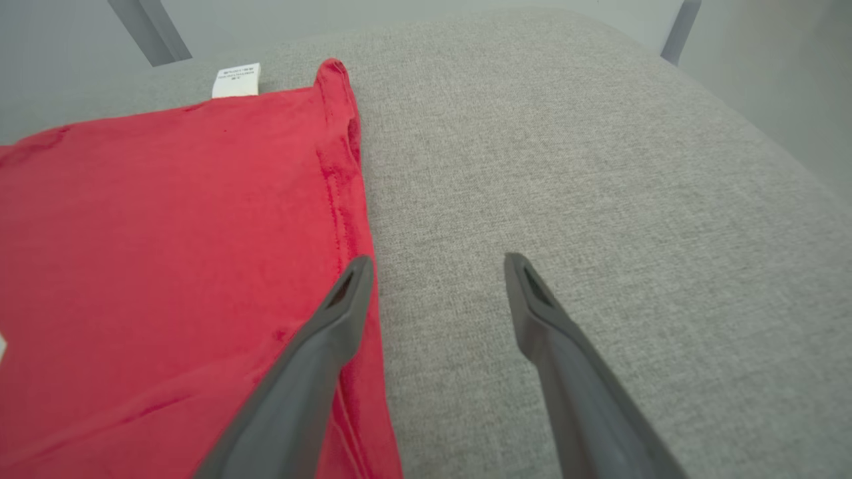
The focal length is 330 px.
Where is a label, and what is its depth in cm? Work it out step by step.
Pixel: (237, 80)
Opposite edges: (214, 82), (259, 78)
Apparent size = sqrt((259 - 214)^2 + (82 - 78)^2) = 45 px
True size ≈ 2.8 cm
Distance = focal length * true size / apparent size = 330 * 2.8 / 45 = 20.5 cm
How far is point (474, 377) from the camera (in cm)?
10.5
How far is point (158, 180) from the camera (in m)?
0.158
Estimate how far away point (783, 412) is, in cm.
9.5
